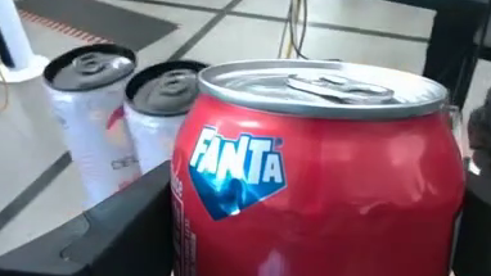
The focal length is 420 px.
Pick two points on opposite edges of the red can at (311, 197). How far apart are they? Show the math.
Real size ≈ 5.6 cm
Endpoints: (174, 197), (462, 197)
Apparent size = 462 − 174 = 288 px
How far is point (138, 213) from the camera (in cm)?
7.5
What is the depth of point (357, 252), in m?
0.07
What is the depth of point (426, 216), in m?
0.07
